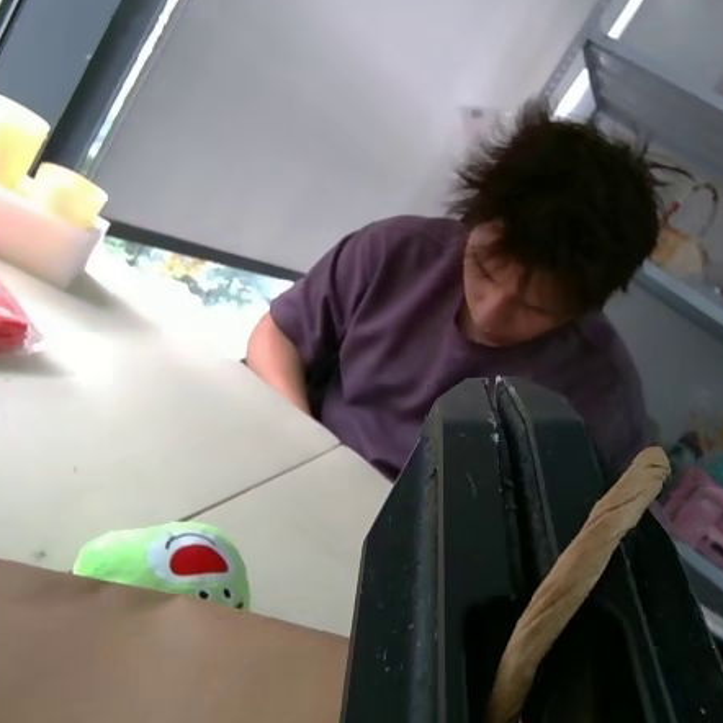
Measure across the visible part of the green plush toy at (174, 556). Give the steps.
Actual span ≈ 7.2 cm
Edges: (95, 539), (244, 571)
Span in the image = √((244 − 95)² + (571 − 539)²) = 152 px
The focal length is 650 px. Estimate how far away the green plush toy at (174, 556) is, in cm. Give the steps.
Depth = focal length × actual span / span in the image = 650 × 7.2 / 152 = 30.8 cm
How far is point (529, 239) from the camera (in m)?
0.666
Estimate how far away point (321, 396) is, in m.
0.978
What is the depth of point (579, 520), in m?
0.064
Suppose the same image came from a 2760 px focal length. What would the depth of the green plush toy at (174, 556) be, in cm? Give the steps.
Depth = focal length × actual span / span in the image = 2760 × 7.2 / 152 = 130.7 cm
